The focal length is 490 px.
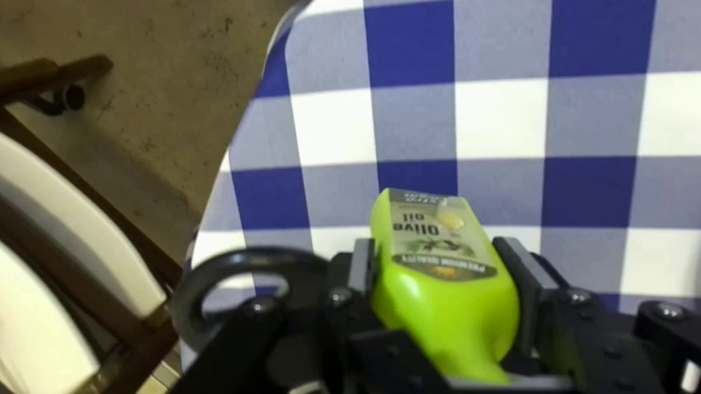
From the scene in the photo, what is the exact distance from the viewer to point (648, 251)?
26.5 centimetres

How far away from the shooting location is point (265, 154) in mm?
282

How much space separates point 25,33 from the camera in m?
1.117

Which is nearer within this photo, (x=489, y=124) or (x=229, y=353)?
(x=229, y=353)

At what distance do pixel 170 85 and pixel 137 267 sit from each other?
50.0 cm

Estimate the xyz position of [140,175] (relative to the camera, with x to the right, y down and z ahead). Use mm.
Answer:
(-512, -51, 1199)

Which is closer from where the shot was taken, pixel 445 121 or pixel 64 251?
pixel 445 121

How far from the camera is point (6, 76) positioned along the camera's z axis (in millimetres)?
849

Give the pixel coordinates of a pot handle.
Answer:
[249, 257]

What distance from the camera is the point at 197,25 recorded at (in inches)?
41.11

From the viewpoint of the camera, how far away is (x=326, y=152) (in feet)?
0.902

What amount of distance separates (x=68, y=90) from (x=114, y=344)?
69.3cm

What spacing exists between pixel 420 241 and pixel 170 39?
3.465 feet

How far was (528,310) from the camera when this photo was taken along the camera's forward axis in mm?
139

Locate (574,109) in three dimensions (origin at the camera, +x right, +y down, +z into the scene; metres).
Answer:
(0.109, -0.043, 0.244)

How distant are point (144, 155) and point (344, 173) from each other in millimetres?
1029

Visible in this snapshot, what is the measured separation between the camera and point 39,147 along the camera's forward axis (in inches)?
32.12

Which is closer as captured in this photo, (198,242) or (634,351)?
(634,351)
